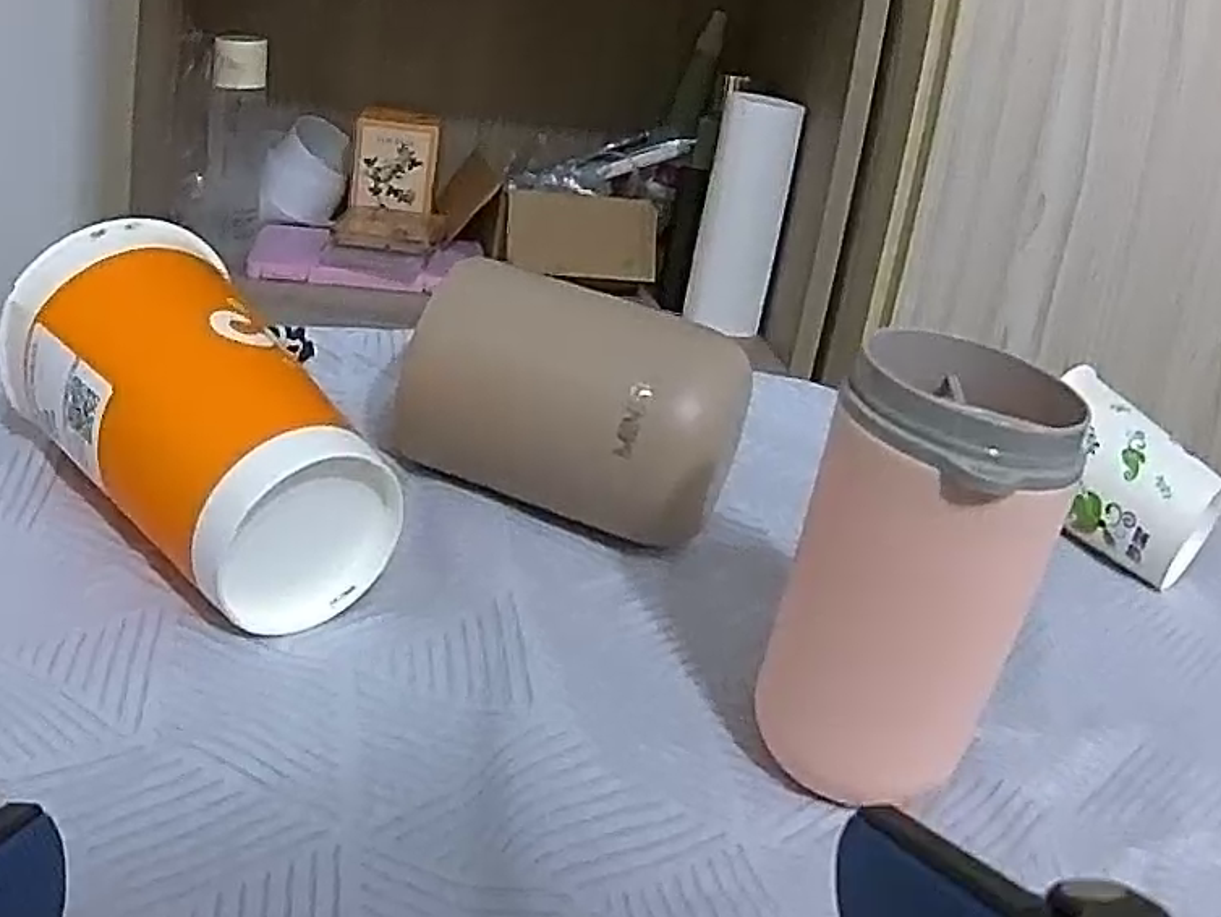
[request] Using only one horizontal arrow key, which one, right or left, walks a crosshair from the pink cup at 902,572 onto the orange cup at 190,443?
[reply] Left
[request] To set a cup at the far left of the pair in the image, next to which object should it go, the pink cup at 902,572 or the beige cup at 570,422?
[reply] The beige cup
[request] To pan the camera from the orange cup at 190,443 toward the beige cup at 570,422, which way should it not turn, right or left?
[reply] Left
